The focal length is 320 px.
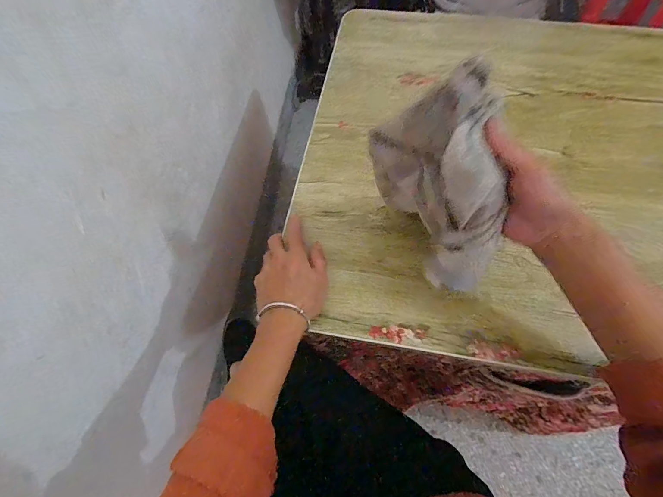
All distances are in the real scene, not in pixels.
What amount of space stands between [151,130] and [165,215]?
14.4 centimetres

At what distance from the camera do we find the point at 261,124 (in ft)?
3.521

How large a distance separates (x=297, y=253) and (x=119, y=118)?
31.2 cm

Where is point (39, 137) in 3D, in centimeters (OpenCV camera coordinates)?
(-29.9, -11.4, 33.0)

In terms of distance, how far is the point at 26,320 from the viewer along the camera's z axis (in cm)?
34.8

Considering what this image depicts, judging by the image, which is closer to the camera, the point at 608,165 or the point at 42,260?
the point at 42,260

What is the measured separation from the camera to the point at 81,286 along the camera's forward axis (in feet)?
1.354

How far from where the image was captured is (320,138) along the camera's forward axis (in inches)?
20.60

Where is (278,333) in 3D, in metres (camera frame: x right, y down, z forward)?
(-0.056, 0.090, 0.340)

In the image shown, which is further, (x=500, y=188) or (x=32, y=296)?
(x=32, y=296)

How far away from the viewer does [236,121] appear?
855 millimetres

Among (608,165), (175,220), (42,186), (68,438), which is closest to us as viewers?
(42,186)

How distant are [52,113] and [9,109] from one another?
0.042m

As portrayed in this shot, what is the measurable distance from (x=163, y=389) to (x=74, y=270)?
32.1 centimetres

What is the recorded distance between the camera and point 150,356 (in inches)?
22.22

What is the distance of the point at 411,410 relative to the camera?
37.72 inches

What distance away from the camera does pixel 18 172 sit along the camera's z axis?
1.044 feet

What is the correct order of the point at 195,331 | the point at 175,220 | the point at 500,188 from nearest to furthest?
1. the point at 500,188
2. the point at 175,220
3. the point at 195,331

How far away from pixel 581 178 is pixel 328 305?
0.413 m

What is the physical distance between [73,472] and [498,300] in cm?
58.7

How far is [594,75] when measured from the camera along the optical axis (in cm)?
60.5

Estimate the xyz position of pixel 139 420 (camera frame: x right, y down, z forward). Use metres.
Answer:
(-0.327, 0.294, 0.549)

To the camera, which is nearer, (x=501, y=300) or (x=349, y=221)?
(x=501, y=300)
